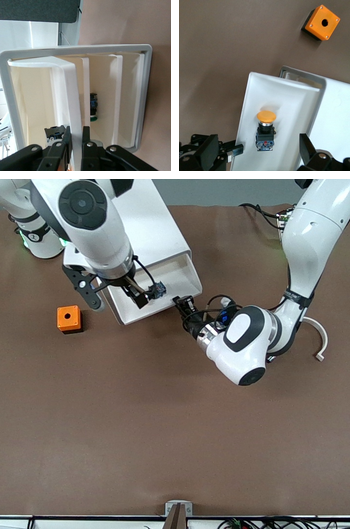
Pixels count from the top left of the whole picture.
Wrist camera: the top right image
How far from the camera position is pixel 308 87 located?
262mm

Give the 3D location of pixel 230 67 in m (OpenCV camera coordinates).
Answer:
(-0.116, -0.061, 0.467)

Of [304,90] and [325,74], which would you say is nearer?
[304,90]

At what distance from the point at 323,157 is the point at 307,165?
0.057 ft

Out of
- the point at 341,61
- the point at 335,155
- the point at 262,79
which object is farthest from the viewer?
the point at 341,61

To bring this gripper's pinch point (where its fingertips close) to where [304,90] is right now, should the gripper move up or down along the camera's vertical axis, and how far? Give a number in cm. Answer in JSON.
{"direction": "up", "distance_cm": 5.0}

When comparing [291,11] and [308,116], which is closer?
[308,116]

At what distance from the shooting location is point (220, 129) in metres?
0.518

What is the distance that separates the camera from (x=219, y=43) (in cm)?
44.5

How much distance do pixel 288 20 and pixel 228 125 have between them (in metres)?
0.427

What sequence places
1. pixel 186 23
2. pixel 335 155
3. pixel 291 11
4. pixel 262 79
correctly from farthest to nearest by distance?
1. pixel 291 11
2. pixel 186 23
3. pixel 335 155
4. pixel 262 79

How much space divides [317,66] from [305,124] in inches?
11.86

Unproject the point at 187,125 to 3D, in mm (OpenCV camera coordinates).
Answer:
(-276, 145, 497)

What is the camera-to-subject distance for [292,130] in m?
0.293

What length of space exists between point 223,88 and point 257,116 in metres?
0.246

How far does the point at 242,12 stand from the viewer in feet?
1.413

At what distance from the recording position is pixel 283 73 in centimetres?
46.7

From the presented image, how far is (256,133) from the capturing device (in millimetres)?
291

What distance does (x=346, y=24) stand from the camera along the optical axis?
1.589 ft

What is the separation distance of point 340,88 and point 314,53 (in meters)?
0.284

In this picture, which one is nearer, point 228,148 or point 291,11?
point 228,148

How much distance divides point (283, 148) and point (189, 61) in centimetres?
38.4

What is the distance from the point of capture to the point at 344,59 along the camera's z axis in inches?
20.35

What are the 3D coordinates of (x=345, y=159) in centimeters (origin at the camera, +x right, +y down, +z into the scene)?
(5.9, 5.4, 9.7)

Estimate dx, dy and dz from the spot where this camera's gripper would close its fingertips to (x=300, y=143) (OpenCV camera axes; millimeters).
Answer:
(44, 0, -22)

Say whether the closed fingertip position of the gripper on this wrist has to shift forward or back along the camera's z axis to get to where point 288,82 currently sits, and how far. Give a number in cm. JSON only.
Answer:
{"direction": "forward", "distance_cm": 9.4}

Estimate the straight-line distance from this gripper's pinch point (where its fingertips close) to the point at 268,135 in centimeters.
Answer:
12.4
